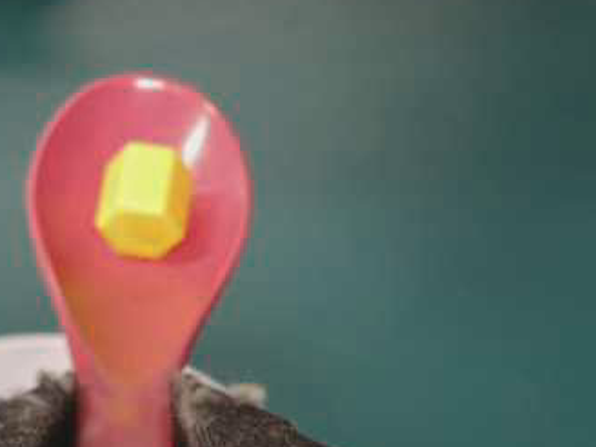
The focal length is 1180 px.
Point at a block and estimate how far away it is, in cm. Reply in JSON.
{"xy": [142, 213], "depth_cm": 17.7}
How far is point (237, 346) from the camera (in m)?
0.446
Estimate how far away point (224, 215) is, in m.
0.191
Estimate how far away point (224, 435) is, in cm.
12.6
